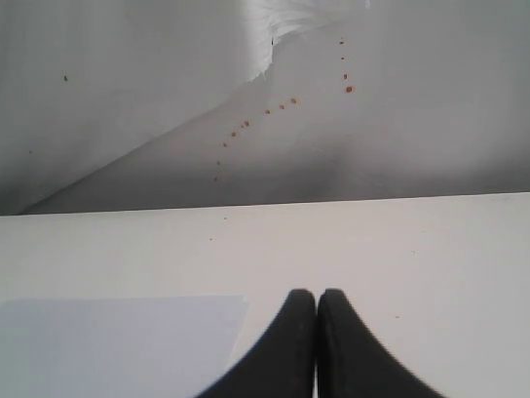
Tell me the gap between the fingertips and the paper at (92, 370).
It's 42.4 centimeters.
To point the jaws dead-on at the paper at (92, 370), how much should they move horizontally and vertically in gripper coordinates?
Go 20.8 centimeters left and 23.1 centimeters down.
